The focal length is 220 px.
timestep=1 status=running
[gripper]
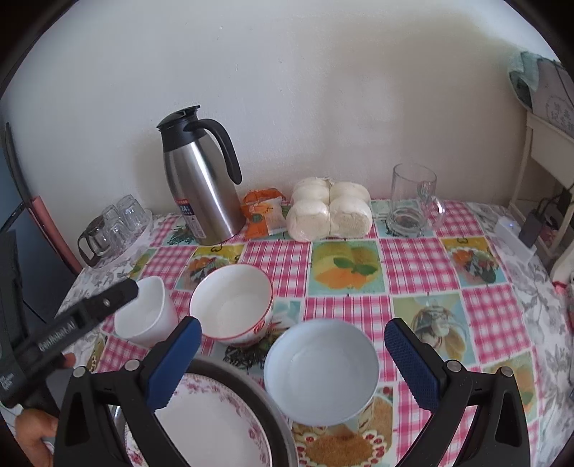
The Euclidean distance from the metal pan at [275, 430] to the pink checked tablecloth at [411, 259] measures 31 cm.
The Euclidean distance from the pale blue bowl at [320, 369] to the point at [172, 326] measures 23 cm.
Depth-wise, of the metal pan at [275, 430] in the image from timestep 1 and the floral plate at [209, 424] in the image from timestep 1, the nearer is the metal pan.
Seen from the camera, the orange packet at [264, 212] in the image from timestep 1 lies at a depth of 42 cm.
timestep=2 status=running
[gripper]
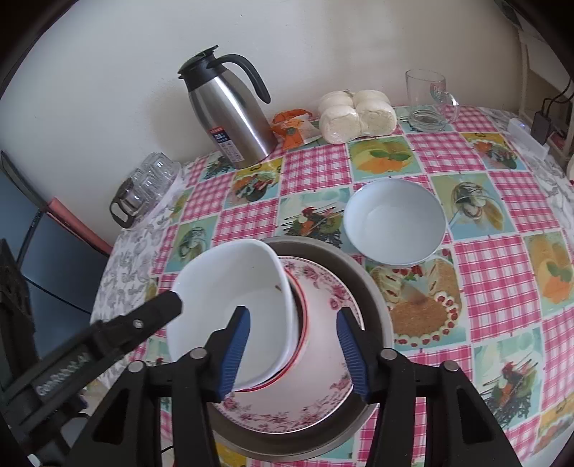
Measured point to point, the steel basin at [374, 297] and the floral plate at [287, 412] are 14 cm apart.
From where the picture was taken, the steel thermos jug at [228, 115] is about 35 cm away.
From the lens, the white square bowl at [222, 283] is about 20 cm away.
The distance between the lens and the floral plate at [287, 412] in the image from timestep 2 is 17 cm.
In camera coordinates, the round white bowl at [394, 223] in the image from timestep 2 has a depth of 23 cm.
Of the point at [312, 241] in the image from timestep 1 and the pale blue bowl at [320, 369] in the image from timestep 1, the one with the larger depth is the point at [312, 241] in the image from timestep 1.
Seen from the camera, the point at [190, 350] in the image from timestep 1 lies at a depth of 9 cm.
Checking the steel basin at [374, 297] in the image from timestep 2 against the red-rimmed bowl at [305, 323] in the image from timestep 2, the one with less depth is the red-rimmed bowl.
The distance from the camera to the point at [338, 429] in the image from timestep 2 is 13 cm.
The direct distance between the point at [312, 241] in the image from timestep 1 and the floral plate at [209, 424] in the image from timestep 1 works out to 33 cm.
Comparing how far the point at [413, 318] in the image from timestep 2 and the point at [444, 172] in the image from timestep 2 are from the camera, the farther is the point at [444, 172] in the image from timestep 2.
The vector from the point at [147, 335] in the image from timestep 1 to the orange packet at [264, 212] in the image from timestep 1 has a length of 30 cm.
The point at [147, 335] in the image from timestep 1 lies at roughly 25 cm from the camera.
